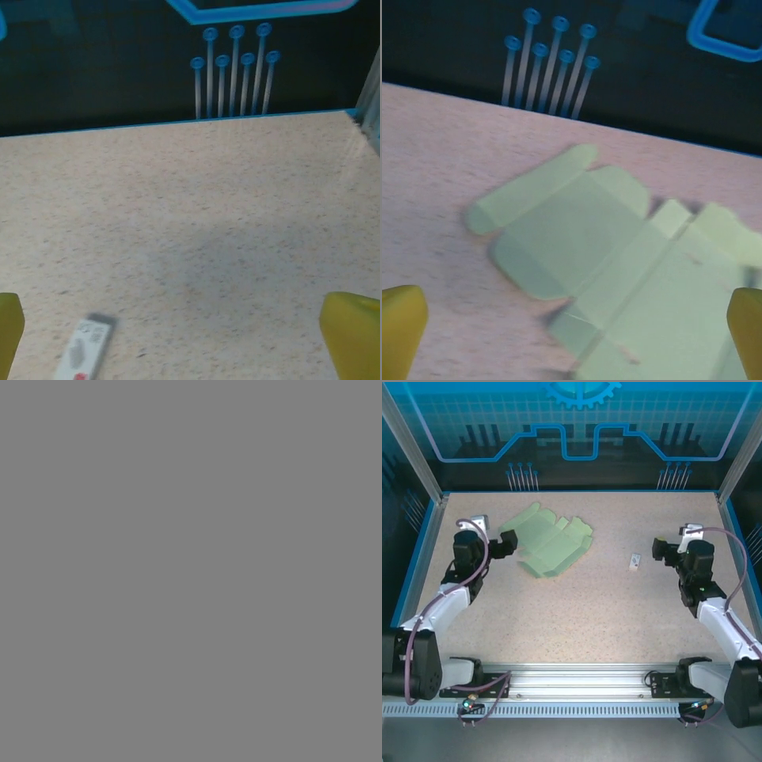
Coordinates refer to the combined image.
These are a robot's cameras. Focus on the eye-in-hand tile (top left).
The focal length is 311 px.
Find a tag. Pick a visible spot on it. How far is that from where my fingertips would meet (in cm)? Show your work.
Where the fingertips would meet: at (170, 308), depth ~ 9.3 cm
Tag: at (85, 350), depth ~ 25.8 cm
Forward = object depth - fingertip depth = 25.8 - 9.3 = 16.5 cm
Right of the fingertips ~ -6.8 cm
Down from the fingertips ~ 9.7 cm
Straight-line distance = sqrt(forward**2 + right**2 + down**2) = sqrt(16.5**2 + (-6.8)**2 + 9.7**2) = 20.3 cm
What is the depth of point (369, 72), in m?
0.466
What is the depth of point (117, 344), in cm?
27.4
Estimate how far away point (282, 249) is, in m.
0.327
